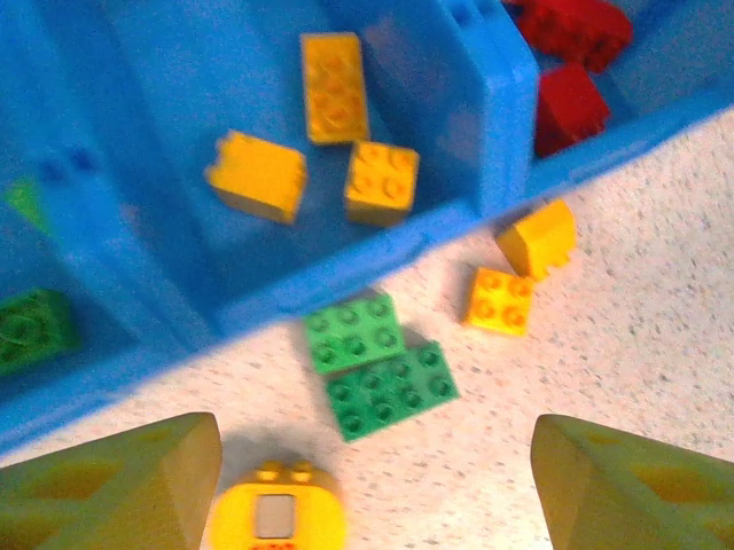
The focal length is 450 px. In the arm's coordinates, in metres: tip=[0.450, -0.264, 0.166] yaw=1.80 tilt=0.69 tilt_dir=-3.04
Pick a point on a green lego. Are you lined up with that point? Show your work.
Green lego: at (375, 395)
Going straight down, the gripper lands at: (346, 399)
Offset right in the image ≈ 0.015 m
Offset up in the image ≈ 0.002 m
Image right, in the arm's axes = (cos(yaw), sin(yaw)) = (cos(1.80), sin(1.80)) = (-0.227, 0.974)
Image up, in the arm's axes = (-sin(yaw), cos(yaw)) = (-0.974, -0.227)
Move = offset right × image right + offset up × image up = 0.015 × (-0.227, 0.974) + 0.002 × (-0.974, -0.227) = (-0.005, 0.014) m
New position = tip + move = (0.450, -0.264) + (-0.005, 0.014) = (0.445, -0.250) m
Length of the move = √((-0.005)² + 0.014²) = 0.015 m
Lined up (within 0.02 m)? 0.015 < 0.02, so yes
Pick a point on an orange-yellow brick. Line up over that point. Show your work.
Orange-yellow brick: at (500, 298)
Going straight down, the gripper lands at: (346, 399)
Offset right in the image ≈ 0.082 m
Offset up in the image ≈ 0.052 m
Image right, in the arm's axes = (cos(yaw), sin(yaw)) = (cos(1.80), sin(1.80)) = (-0.227, 0.974)
Image up, in the arm's axes = (-sin(yaw), cos(yaw)) = (-0.974, -0.227)
Move = offset right × image right + offset up × image up = 0.082 × (-0.227, 0.974) + 0.052 × (-0.974, -0.227) = (-0.069, 0.068) m
New position = tip + move = (0.450, -0.264) + (-0.069, 0.068) = (0.381, -0.196) m
Length of the move = √((-0.069)² + 0.068²) = 0.097 m
Already lined up (within 0.02 m)? 0.097 ≥ 0.02, so no
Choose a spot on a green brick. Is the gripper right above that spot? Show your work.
Green brick: at (356, 332)
Going straight down, the gripper lands at: (346, 399)
Offset right in the image ≈ 0.005 m
Offset up in the image ≈ 0.033 m
Image right, in the arm's axes = (cos(yaw), sin(yaw)) = (cos(1.80), sin(1.80)) = (-0.227, 0.974)
Image up, in the arm's axes = (-sin(yaw), cos(yaw)) = (-0.974, -0.227)
Move = offset right × image right + offset up × image up = 0.005 × (-0.227, 0.974) + 0.033 × (-0.974, -0.227) = (-0.033, -0.003) m
New position = tip + move = (0.450, -0.264) + (-0.033, -0.003) = (0.417, -0.267) m
Length of the move = √((-0.033)² + (-0.003)²) = 0.033 m
Lined up (within 0.02 m)? 0.033 ≥ 0.02, so no
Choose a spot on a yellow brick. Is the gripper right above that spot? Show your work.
Yellow brick: at (337, 119)
Going straight down, the gripper lands at: (346, 399)
Offset right in the image ≈ -0.007 m
Offset up in the image ≈ 0.151 m
Image right, in the arm's axes = (cos(yaw), sin(yaw)) = (cos(1.80), sin(1.80)) = (-0.227, 0.974)
Image up, in the arm's axes = (-sin(yaw), cos(yaw)) = (-0.974, -0.227)
Move = offset right × image right + offset up × image up = -0.007 × (-0.227, 0.974) + 0.151 × (-0.974, -0.227) = (-0.145, -0.041) m
New position = tip + move = (0.450, -0.264) + (-0.145, -0.041) = (0.305, -0.305) m
Length of the move = √((-0.145)² + (-0.041)²) = 0.151 m
Lined up (within 0.02 m)? 0.151 ≥ 0.02, so no
